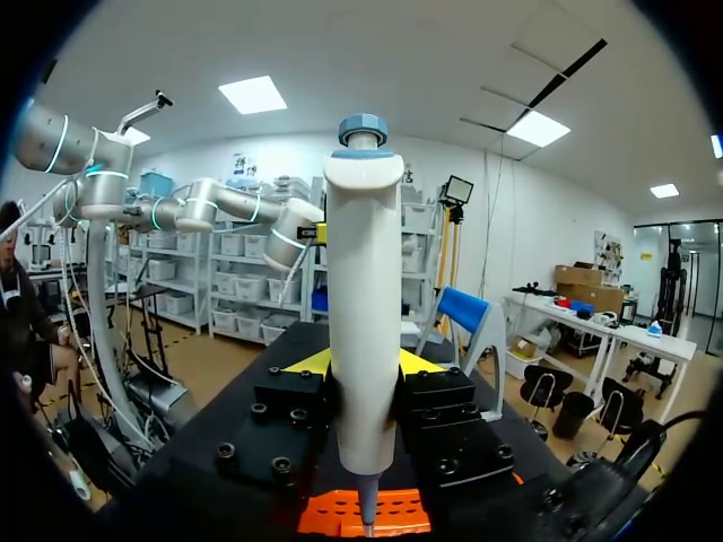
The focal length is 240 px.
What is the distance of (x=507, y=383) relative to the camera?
176.6 cm

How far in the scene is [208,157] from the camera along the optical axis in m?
2.70

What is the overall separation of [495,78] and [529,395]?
232.6 centimetres

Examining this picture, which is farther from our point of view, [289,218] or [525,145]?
[525,145]

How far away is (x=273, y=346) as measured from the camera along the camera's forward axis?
75.1cm

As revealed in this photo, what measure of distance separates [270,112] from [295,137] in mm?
556

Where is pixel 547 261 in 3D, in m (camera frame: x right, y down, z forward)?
(2.595, -0.035, 2.703)

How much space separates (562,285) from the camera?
256.8 cm

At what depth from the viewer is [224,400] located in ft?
1.28

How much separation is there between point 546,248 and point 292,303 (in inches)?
133.65

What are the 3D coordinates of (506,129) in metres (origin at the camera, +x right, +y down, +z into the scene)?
(1.579, -1.516, 2.028)

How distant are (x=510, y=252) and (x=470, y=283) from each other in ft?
2.37

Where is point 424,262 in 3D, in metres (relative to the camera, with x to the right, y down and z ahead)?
(0.640, -0.015, 2.594)

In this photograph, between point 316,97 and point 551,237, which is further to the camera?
point 551,237

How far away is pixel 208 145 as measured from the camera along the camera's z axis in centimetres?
269.8

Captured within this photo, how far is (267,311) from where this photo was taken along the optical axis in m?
2.50

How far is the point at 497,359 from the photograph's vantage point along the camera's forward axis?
0.39 m

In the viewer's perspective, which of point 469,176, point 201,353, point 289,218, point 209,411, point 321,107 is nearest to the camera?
point 209,411

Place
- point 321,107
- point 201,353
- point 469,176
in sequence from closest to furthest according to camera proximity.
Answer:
point 201,353, point 321,107, point 469,176

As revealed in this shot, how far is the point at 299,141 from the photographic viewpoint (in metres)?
2.70

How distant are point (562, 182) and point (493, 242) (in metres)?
1.82

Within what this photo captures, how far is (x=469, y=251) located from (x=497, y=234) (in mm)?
482

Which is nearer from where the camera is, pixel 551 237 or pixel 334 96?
pixel 334 96
